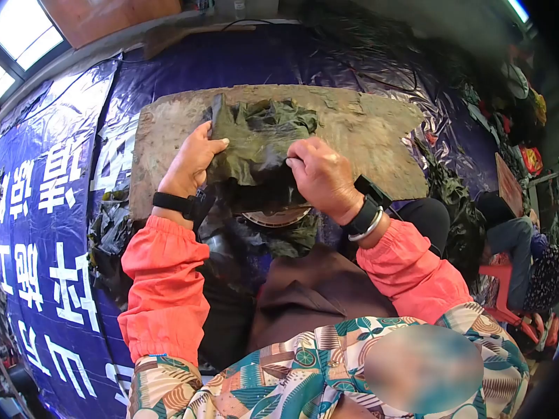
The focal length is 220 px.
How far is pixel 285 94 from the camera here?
44.5cm

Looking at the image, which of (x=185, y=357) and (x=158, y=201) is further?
(x=158, y=201)

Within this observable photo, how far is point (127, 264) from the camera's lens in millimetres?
238

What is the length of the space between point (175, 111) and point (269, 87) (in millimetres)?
226

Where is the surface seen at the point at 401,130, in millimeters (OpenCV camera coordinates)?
(329, -210, 481)

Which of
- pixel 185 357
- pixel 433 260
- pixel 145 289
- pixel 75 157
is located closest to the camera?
pixel 185 357

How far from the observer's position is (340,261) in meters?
0.45

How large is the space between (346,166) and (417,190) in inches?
12.00

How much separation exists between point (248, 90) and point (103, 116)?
958 millimetres

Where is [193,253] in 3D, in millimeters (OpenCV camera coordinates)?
(-114, 60, 267)

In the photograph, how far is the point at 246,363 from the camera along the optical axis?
0.20m

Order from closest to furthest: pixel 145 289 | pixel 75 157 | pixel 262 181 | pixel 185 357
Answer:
1. pixel 185 357
2. pixel 145 289
3. pixel 262 181
4. pixel 75 157

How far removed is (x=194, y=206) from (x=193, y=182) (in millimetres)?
35

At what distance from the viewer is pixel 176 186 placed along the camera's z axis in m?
0.28

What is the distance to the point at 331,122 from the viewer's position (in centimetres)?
44.9

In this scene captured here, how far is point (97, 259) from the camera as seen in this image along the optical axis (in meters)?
0.55

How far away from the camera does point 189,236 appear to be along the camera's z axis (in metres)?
0.28

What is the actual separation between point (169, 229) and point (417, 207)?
0.49 m

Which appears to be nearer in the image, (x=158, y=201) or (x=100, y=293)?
(x=158, y=201)

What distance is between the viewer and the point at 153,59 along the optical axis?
2.825 feet

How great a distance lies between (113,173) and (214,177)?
78.3 cm

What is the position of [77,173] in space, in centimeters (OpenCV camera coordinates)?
(-102.4, -18.9, 71.4)

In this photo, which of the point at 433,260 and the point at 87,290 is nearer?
the point at 433,260
